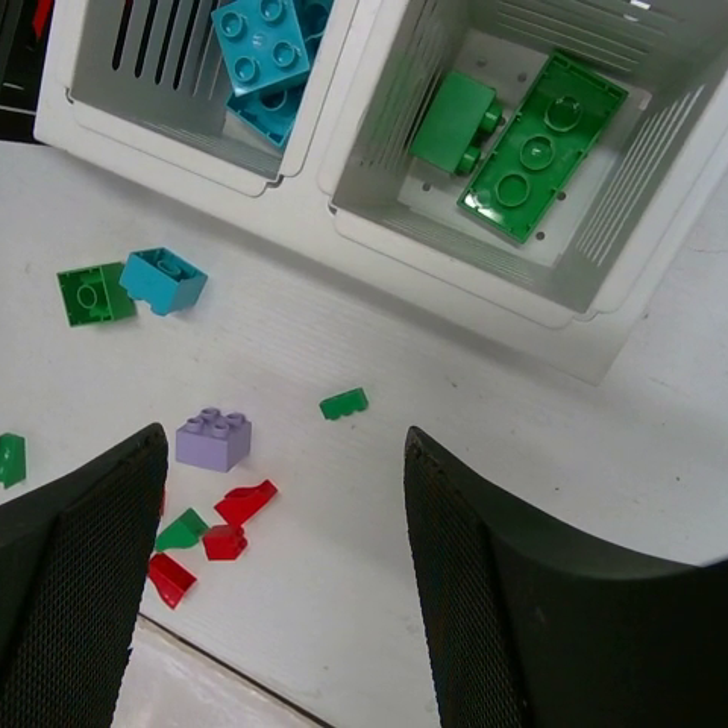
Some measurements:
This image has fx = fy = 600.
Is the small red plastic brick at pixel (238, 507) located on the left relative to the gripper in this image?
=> yes
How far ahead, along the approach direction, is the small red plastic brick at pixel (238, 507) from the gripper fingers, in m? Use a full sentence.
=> Along the tool axis, the small red plastic brick at pixel (238, 507) sits beyond the tool tip by 0.076 metres.
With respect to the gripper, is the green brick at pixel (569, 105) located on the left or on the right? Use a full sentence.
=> The side of the gripper that the green brick at pixel (569, 105) is on is the right.
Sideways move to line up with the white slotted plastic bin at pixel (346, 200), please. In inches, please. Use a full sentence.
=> Compared with the fingertips, the white slotted plastic bin at pixel (346, 200) sits off to the side by 0.7 inches right.
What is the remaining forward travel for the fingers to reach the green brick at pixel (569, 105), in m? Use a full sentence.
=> The approach-axis offset between the TCP and the green brick at pixel (569, 105) is 0.140 metres.
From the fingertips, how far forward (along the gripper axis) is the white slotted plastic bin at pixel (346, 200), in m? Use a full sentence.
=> The forward distance from the fingertips along the tool axis to the white slotted plastic bin at pixel (346, 200) is 0.072 metres.
